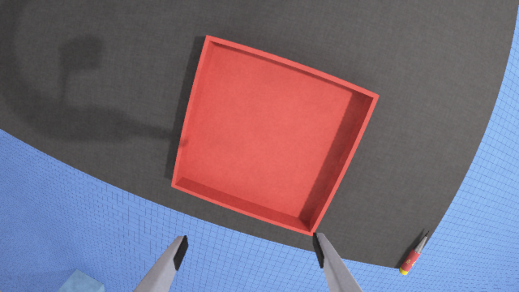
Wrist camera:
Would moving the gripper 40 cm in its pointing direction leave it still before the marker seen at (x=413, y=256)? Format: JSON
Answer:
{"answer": false}
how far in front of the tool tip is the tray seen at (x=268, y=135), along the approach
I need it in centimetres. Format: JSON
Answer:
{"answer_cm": 20.3}
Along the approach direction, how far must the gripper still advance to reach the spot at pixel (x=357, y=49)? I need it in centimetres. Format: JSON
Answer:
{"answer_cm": 17.7}
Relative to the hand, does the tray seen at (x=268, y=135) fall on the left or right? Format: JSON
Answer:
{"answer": "right"}
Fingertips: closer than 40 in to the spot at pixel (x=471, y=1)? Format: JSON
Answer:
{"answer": true}
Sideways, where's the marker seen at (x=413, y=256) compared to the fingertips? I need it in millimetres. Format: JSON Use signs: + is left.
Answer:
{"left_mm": -269}
